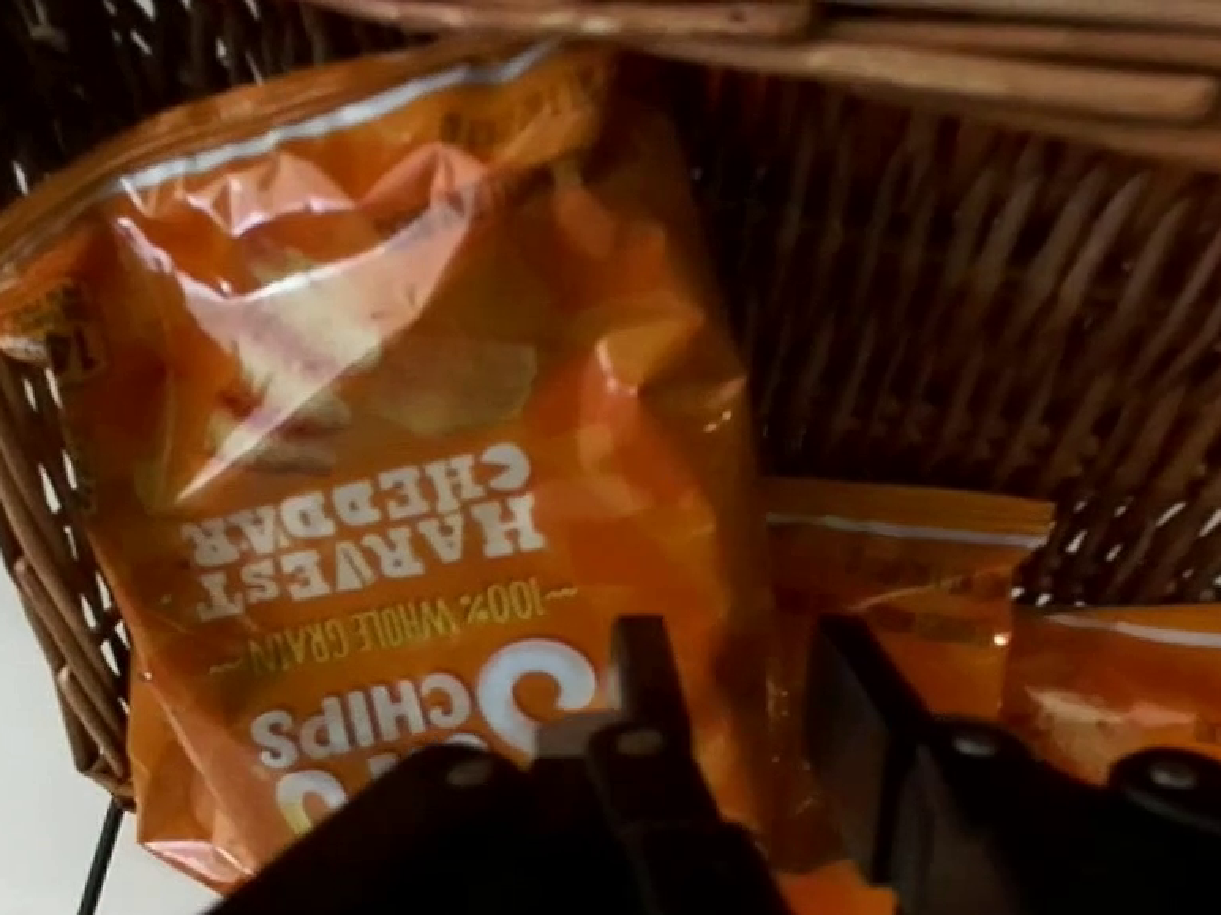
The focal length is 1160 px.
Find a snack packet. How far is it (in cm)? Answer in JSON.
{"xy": [356, 302], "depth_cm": 16.9}
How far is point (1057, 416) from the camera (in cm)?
19.6
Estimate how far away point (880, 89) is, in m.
0.132
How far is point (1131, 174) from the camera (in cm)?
15.6
